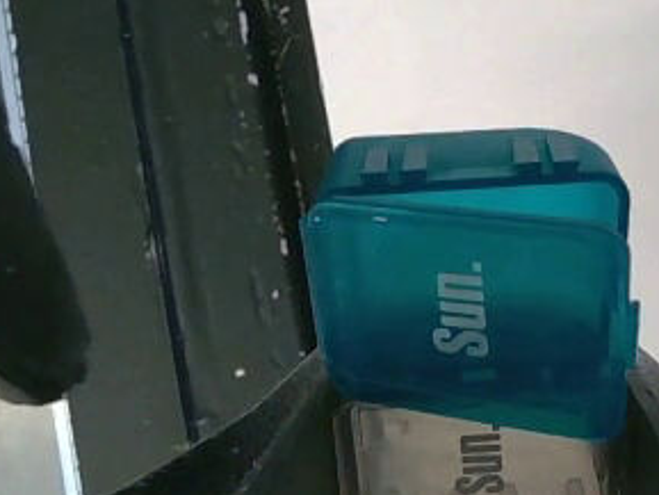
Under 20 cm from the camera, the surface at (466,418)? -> Yep.
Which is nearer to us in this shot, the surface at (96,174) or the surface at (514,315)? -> surface at (514,315)
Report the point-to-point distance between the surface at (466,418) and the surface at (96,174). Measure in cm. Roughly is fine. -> 34
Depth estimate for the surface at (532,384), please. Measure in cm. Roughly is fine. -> 12
